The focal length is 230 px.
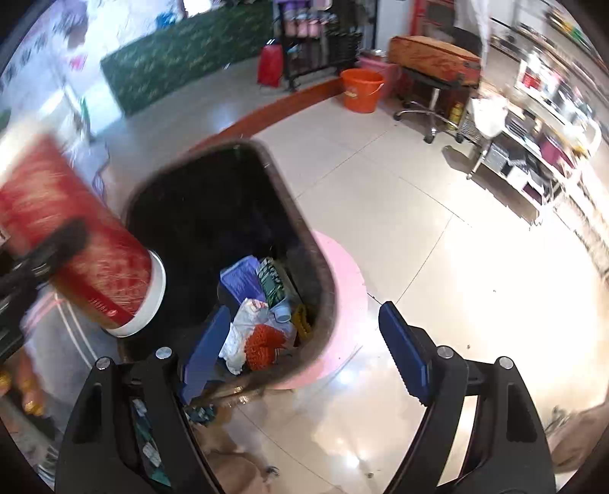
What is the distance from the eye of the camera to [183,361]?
0.226 feet

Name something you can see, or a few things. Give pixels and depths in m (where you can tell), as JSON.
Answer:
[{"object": "orange net", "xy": [262, 344]}, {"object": "stool", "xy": [434, 100], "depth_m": 1.128}, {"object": "bin", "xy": [304, 243], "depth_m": 0.193}, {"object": "shelf trolley", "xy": [532, 159]}, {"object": "green carton", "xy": [271, 283], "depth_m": 0.439}, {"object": "purple packet", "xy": [240, 279], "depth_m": 0.458}]

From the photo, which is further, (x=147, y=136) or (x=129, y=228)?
(x=147, y=136)

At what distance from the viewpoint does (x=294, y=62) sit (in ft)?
3.872

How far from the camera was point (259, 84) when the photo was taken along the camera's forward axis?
1.412 meters

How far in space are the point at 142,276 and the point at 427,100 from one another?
1.903 m

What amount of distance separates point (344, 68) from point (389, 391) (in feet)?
6.834

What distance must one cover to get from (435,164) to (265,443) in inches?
57.23

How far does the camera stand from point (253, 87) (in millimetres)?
1398

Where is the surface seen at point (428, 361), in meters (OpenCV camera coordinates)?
(0.043, 0.041, 0.068)

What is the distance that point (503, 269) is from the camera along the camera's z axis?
763 millimetres

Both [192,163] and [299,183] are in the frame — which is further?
[299,183]

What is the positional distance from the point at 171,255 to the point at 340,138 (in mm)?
1141

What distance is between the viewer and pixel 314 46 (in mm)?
1164

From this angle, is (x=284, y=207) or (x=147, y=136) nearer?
(x=284, y=207)

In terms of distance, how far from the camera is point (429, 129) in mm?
1183

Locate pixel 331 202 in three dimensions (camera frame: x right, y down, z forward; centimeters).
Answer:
(10.2, -18.6, 97.3)

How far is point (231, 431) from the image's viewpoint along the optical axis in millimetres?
536
